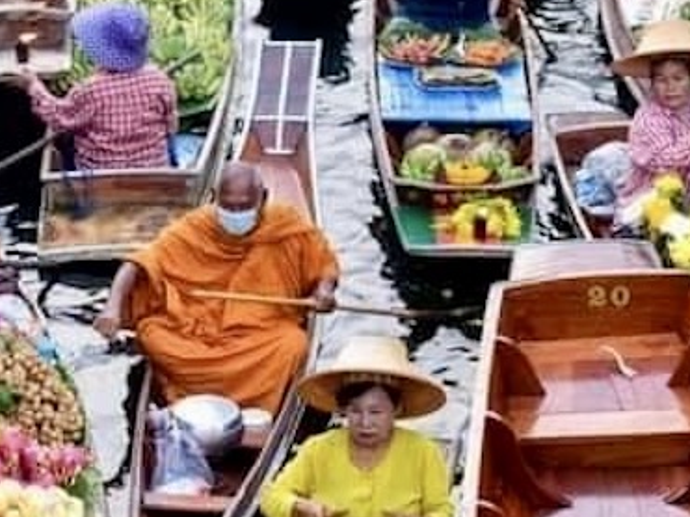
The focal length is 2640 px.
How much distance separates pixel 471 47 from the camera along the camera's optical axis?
1373 cm

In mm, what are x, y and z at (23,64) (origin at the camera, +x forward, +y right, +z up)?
(13496, -1651, 999)

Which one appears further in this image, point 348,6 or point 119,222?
point 348,6

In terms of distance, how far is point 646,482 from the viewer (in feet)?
32.7

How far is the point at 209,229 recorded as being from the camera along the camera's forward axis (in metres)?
10.7

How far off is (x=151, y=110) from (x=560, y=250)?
2384 millimetres

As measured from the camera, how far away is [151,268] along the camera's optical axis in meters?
10.8

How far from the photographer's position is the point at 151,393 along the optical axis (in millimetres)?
10602

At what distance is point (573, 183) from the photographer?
12.6m

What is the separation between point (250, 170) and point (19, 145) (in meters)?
3.81

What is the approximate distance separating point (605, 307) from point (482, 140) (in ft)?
8.08

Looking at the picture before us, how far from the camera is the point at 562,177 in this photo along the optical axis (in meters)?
12.6

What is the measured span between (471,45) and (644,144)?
6.79 feet

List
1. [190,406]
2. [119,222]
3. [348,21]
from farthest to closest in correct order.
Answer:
1. [348,21]
2. [119,222]
3. [190,406]

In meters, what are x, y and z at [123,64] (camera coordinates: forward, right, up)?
(12.42, -1.04, 0.92)

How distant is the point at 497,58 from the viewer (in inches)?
535

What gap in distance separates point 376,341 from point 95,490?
1391 mm

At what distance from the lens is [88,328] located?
12.6 metres

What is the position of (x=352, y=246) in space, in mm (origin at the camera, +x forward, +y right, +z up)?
(13346, 37, 61)

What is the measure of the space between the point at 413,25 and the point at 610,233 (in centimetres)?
234

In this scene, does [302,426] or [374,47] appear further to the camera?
[374,47]

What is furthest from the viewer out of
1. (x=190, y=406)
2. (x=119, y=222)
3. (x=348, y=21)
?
(x=348, y=21)

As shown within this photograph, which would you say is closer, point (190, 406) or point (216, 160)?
point (190, 406)
